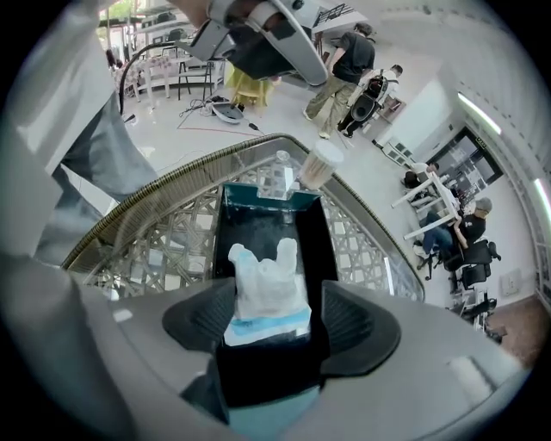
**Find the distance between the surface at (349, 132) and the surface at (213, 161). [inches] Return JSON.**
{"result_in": 113.5}

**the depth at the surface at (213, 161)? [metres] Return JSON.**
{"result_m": 0.209}

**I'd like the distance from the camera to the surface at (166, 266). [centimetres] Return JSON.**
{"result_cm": 13.1}

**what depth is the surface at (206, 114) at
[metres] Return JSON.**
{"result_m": 1.268}

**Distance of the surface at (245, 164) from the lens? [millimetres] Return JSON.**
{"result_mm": 243}

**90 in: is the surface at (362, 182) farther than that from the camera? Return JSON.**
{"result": false}

